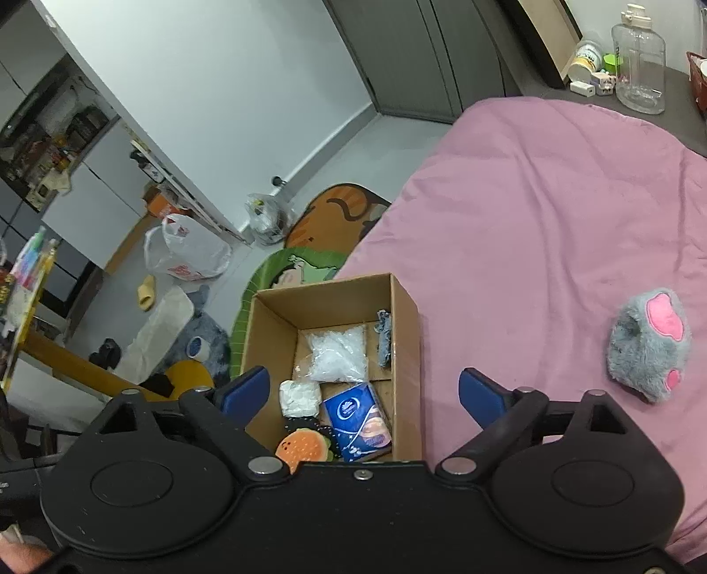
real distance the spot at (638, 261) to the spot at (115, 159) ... 245 cm
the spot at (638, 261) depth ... 28 cm
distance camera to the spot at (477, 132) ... 46 cm
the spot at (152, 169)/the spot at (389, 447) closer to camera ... the spot at (389, 447)
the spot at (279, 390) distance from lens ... 34 cm
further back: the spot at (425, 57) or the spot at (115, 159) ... the spot at (115, 159)
